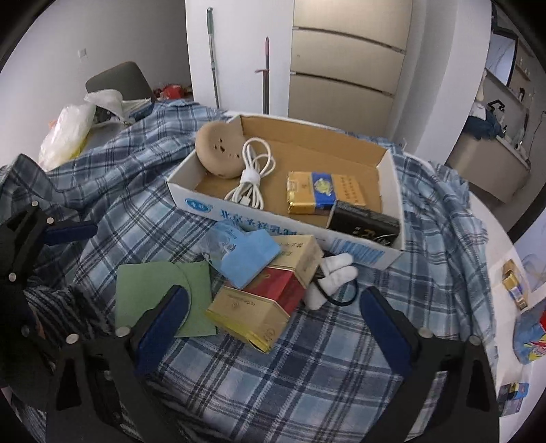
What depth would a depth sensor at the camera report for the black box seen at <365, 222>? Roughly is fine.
17 cm.
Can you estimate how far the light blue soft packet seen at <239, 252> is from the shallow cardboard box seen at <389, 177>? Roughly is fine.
21 cm.
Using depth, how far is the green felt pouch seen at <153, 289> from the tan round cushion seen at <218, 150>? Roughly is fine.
17 cm.
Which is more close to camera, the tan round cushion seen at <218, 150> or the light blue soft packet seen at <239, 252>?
The light blue soft packet.
